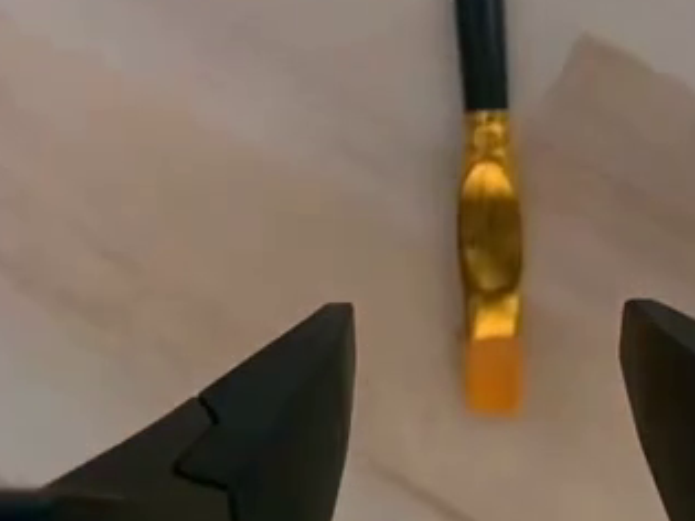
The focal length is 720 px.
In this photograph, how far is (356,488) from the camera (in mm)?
143

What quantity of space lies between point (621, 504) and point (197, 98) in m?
0.11

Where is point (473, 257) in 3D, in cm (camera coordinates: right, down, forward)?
(2.2, -0.1, 12.0)

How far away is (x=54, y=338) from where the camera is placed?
152mm

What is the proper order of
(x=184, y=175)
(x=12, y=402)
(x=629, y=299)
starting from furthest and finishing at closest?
(x=12, y=402) → (x=184, y=175) → (x=629, y=299)

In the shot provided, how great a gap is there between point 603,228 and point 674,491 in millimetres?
43

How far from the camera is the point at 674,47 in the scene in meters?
0.11

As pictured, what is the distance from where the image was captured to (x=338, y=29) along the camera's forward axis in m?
0.12

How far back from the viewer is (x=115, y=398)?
5.96 inches

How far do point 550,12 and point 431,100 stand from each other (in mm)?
24

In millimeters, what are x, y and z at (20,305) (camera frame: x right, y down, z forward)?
(-64, 9, 152)

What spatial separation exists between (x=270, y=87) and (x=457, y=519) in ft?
0.29

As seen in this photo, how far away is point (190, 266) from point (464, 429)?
5.9 centimetres

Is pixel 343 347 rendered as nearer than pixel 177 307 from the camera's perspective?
Yes

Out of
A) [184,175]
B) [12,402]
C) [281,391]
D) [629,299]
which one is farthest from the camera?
[12,402]

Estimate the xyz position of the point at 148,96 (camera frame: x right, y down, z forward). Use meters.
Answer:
(-0.035, -0.030, 0.133)

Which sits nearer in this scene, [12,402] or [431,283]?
[431,283]

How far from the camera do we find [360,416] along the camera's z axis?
0.454 ft

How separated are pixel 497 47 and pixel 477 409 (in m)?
0.06

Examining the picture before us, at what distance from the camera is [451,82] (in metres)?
0.12

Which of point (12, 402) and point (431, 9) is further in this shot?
point (12, 402)

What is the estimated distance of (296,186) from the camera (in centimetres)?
13.0

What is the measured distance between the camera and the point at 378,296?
13.1cm
